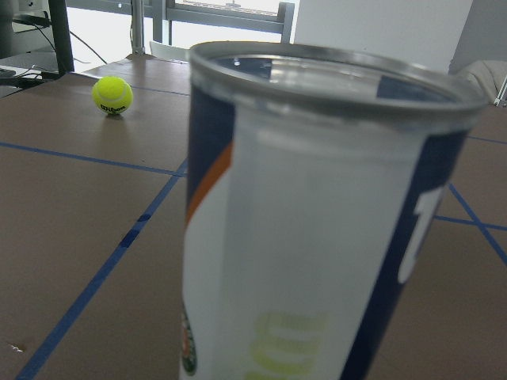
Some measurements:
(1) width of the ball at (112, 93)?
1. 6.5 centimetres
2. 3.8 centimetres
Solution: 1
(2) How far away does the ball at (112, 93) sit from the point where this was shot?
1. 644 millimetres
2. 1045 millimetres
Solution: 1
